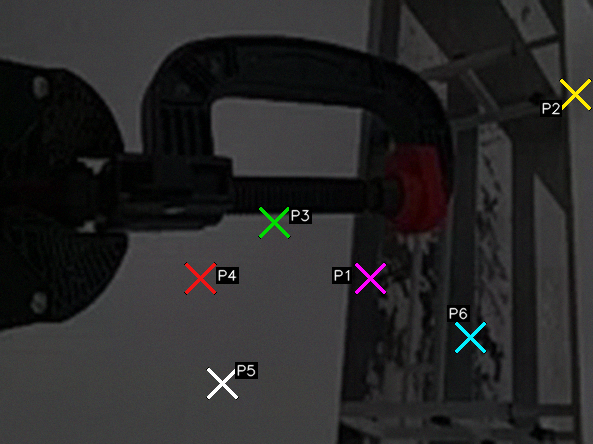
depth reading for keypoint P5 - 0.46 metres
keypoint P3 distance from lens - 0.53 metres
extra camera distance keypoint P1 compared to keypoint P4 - 1.61 metres
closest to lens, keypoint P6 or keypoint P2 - keypoint P2
